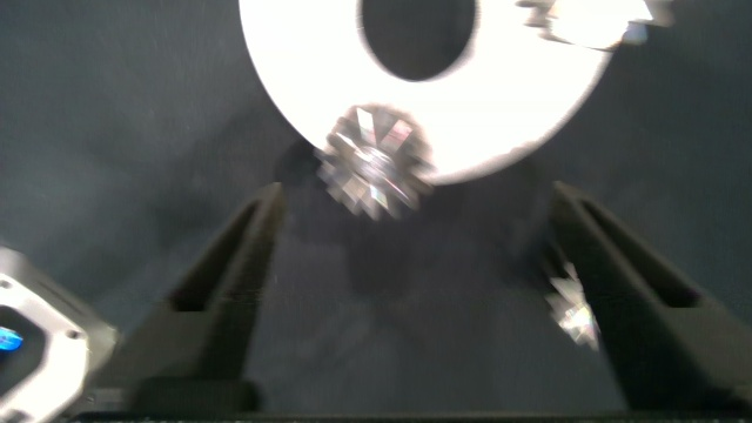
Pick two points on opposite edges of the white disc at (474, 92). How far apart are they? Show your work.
Actual size ≈ 13.4 cm
Edge pixels: (268, 92), (589, 92)
Size in pixels = 589 − 268 = 321 px
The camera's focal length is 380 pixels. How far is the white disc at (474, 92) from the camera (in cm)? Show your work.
Distance from the camera = focal length × actual size ÷ size in pixels = 380 × 13.4 ÷ 321 = 15.9 cm
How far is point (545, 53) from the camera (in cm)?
14.9
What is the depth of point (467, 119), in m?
0.163
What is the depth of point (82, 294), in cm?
22.9
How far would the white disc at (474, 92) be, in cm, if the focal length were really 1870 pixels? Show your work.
Distance from the camera = focal length × actual size ÷ size in pixels = 1870 × 13.4 ÷ 321 = 78.1 cm
